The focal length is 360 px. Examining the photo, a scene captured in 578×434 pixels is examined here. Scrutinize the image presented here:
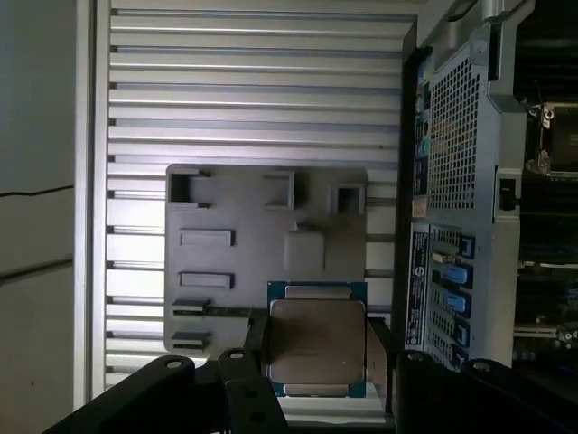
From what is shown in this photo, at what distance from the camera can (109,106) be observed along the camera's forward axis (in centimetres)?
39.3

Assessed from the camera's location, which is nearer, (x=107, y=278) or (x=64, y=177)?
(x=107, y=278)

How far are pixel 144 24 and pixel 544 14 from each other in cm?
39.2

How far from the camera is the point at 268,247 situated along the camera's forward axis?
0.388m

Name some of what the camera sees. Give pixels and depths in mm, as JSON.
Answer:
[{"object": "cpu", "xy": [316, 339], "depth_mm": 157}]

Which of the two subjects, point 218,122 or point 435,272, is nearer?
point 435,272

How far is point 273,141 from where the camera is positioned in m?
0.390

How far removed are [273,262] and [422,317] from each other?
167mm

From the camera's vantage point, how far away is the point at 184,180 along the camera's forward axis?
384mm

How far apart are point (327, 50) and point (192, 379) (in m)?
0.369

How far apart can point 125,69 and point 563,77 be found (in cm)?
46.0

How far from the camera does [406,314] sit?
37.3 centimetres

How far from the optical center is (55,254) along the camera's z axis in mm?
1260

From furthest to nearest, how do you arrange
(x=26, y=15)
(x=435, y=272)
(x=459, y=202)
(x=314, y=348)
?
(x=26, y=15)
(x=435, y=272)
(x=459, y=202)
(x=314, y=348)

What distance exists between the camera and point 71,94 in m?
1.243

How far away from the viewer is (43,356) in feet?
4.210

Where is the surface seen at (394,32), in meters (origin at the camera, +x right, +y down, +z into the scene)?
(0.112, -0.203, 0.380)

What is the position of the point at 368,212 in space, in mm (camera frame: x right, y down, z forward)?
(85, -10, 390)
